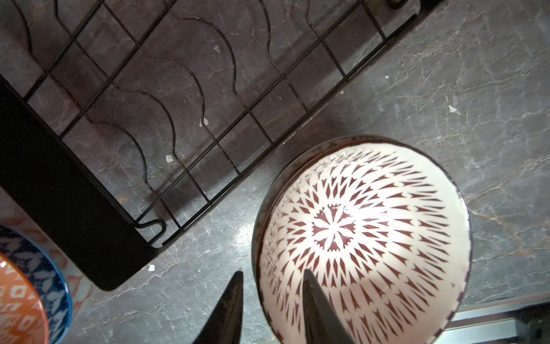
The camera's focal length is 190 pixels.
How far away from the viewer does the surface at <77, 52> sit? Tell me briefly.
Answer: The camera sees the surface at <77, 52> at a depth of 173 mm.
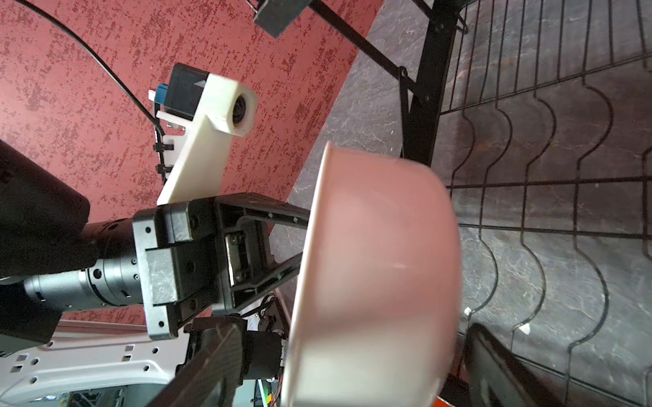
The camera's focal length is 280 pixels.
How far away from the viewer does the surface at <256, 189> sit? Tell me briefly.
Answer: The camera sees the surface at <256, 189> at a depth of 698 mm.
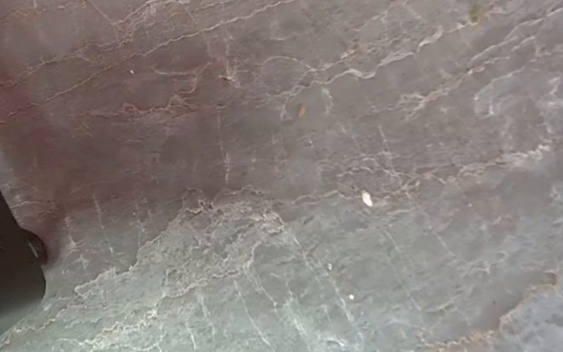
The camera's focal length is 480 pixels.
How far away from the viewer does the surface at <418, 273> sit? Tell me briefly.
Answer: The camera sees the surface at <418, 273> at a depth of 230 mm.
